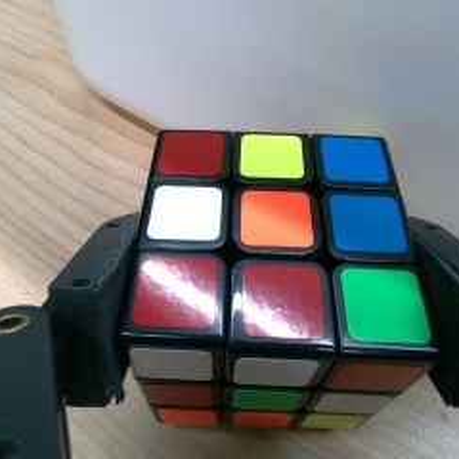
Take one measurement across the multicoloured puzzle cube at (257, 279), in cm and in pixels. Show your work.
Actual size ≈ 5.6 cm
Edge pixels: (134, 277), (418, 283)
Size in the image = sqrt((418 - 134)^2 + (283 - 277)^2) = 284 px
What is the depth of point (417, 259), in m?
0.09
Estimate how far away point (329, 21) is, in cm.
9.6
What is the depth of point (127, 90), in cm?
16.5
